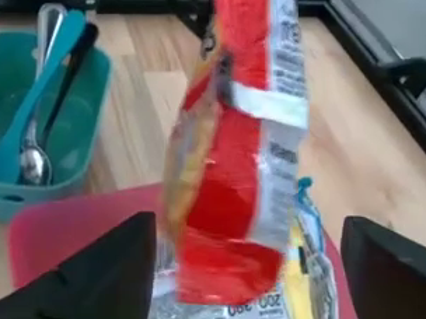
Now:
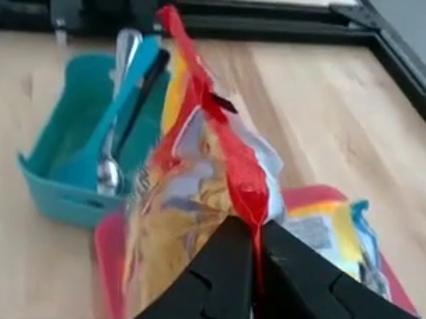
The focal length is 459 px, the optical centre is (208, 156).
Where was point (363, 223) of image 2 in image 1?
[307, 202]
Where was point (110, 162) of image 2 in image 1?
[33, 150]
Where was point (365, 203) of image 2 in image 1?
[308, 180]
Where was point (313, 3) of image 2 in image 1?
out of view
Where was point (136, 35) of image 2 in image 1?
[61, 10]
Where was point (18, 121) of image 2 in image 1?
out of view
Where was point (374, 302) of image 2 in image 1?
on the gripper
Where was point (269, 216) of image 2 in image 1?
on the gripper
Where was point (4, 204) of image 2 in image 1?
out of view
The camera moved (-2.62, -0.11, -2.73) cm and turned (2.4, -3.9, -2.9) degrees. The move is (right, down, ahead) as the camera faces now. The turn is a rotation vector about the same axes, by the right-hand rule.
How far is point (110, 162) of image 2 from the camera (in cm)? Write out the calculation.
Match in image 1: (33, 150)
Lens distortion: small
Corrected for the turn = (33, 150) rotated by (-2.4, 3.9, 2.9) degrees = (68, 161)
Parallax in x = 68 − 110 = -42 px
Pixels from centre = 68 − 208 = -140 px
Depth = (focal length × move right − pixels from centre × move ahead) ÷ parallax = (459 × (-2.62) − (-140) × (-2.73)) ÷ (-42) = (-1202.58 − 382.2) ÷ (-42) = -1584.78 ÷ (-42) = 37.7 cm
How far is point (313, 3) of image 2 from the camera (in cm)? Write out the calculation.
Match in image 1: out of view, so can't triangulate
Depth ≈ 70.1 cm
